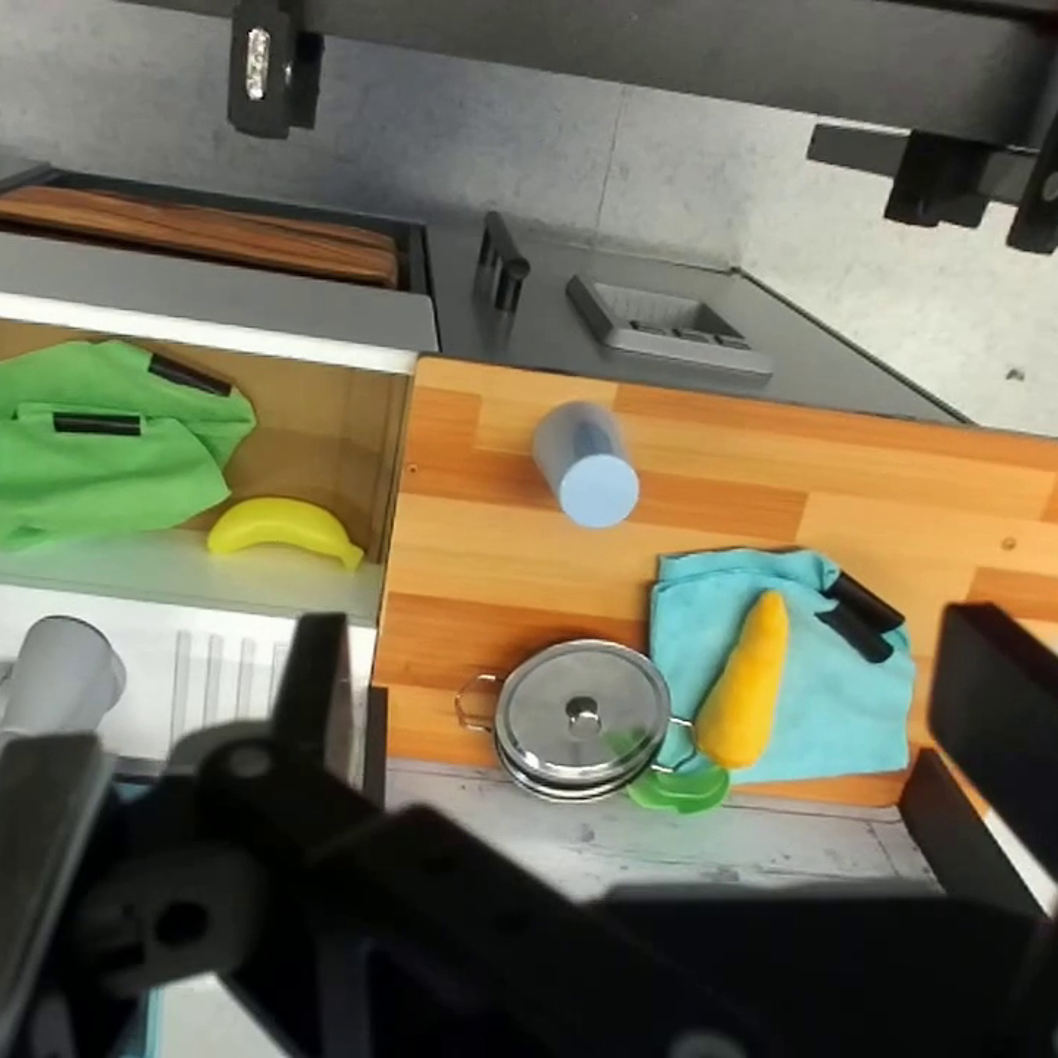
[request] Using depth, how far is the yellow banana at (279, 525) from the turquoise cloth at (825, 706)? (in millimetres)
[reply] 342
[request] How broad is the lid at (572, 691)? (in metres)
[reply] 0.101
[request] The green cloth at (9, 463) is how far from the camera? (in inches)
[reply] 25.3
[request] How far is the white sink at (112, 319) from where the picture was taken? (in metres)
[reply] 0.566
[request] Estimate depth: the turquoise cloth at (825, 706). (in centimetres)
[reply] 62.3
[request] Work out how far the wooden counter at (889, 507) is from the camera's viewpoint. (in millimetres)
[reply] 592
